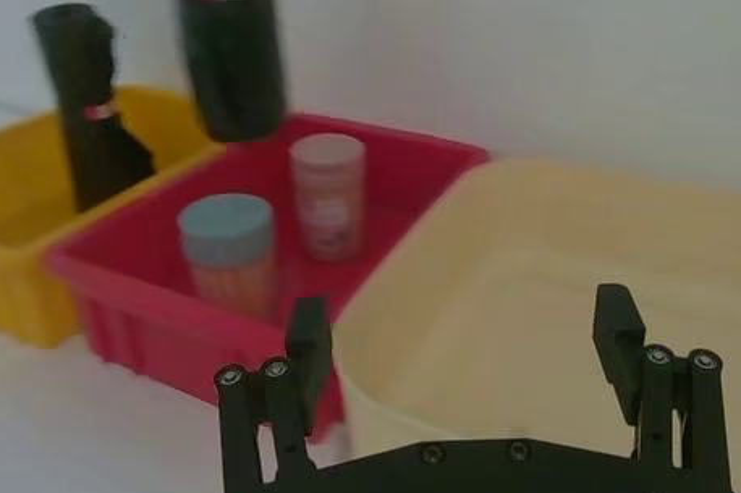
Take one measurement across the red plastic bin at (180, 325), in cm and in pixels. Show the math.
Actual span ≈ 27.1 cm
Edges: (92, 346), (457, 144)
Span in pixels = √((457 - 92)² + (346 - 144)²) = 417 px
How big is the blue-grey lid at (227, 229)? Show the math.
Actual span ≈ 4.7 cm
Edges: (182, 234), (272, 226)
Span in pixels = √((272 - 182)² + (234 - 226)²) = 90 px
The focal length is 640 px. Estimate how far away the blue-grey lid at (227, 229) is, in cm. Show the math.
Depth = focal length × actual span / span in pixels = 640 × 4.7 / 90 = 33.4 cm
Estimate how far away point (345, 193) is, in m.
0.431
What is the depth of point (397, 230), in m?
0.493
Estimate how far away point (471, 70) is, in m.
0.472
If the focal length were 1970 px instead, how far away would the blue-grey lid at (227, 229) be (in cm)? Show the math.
Depth = focal length × actual span / span in pixels = 1970 × 4.7 / 90 = 102.9 cm
